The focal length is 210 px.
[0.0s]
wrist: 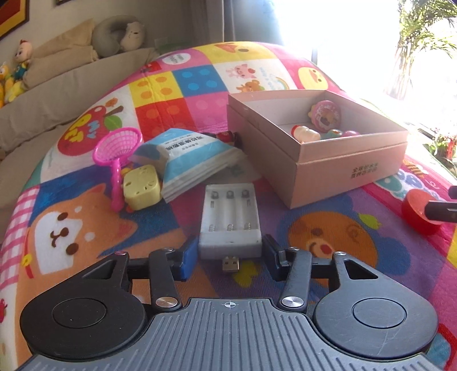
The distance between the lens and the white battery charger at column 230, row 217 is 15.2 centimetres.
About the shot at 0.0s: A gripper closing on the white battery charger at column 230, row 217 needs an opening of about 4.0 centimetres.
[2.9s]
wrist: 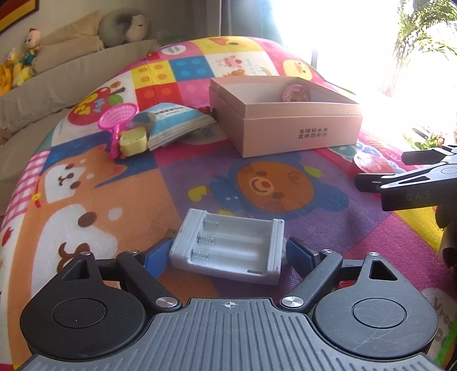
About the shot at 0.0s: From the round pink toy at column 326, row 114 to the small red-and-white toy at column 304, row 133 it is 7.9 centimetres.
